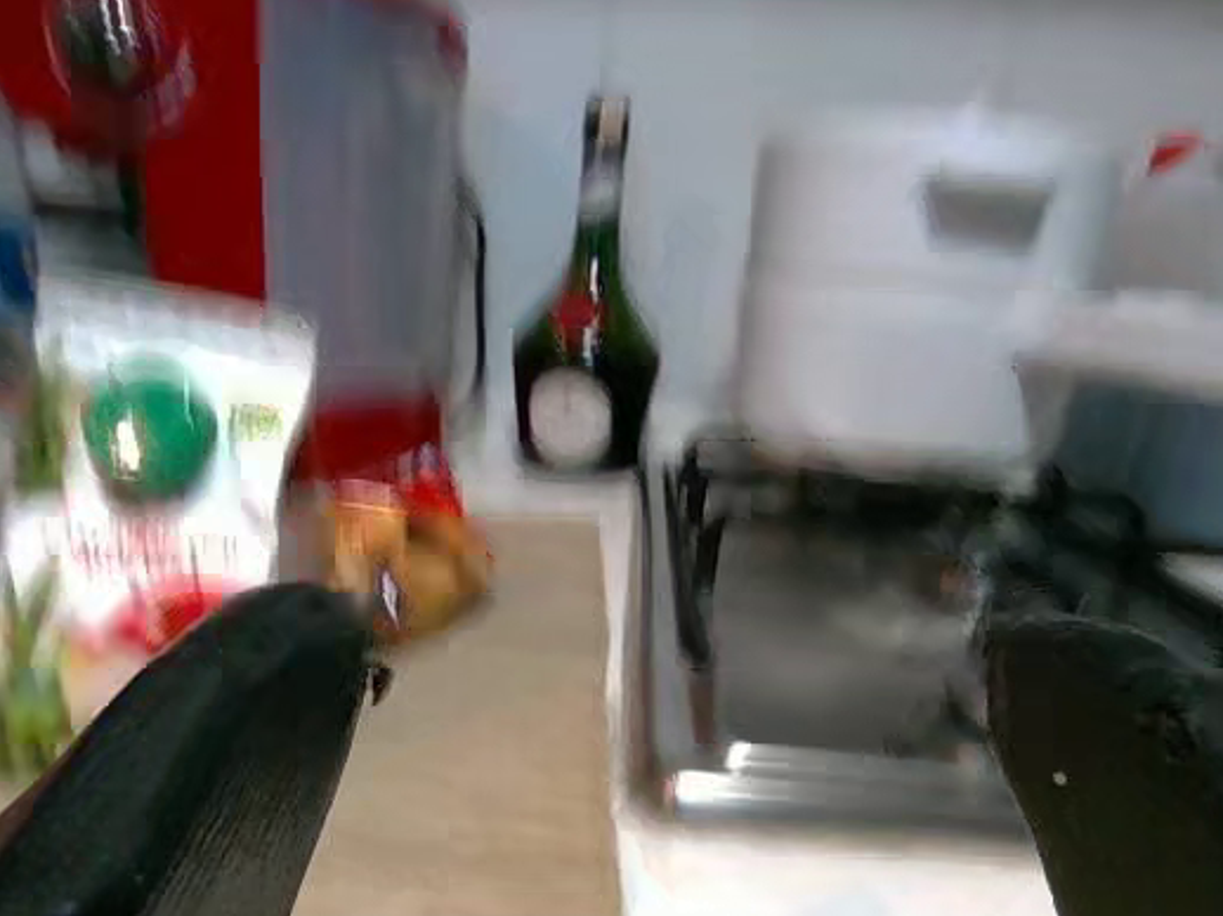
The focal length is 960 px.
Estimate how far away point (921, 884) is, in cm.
21.6
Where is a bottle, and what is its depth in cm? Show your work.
Location: (586, 360)
Endpoints: (586, 112), (586, 470)
Span in the image = 470 - 112 = 358 px
Actual span: about 22.6 cm
Distance from the camera = focal length * actual span / span in the image = 960 * 22.6 / 358 = 60.6 cm
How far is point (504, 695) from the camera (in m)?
0.291
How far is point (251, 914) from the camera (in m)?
0.074
